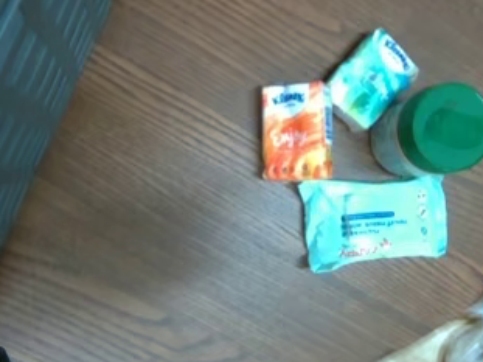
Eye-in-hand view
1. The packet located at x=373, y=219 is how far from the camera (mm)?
427 mm
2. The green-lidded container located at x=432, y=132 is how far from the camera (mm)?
341 mm
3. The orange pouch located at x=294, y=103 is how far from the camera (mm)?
403 mm
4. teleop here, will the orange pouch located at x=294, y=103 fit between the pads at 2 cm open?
No
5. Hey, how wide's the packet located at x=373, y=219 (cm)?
6.2 cm
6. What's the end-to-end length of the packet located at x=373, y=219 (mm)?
124 mm
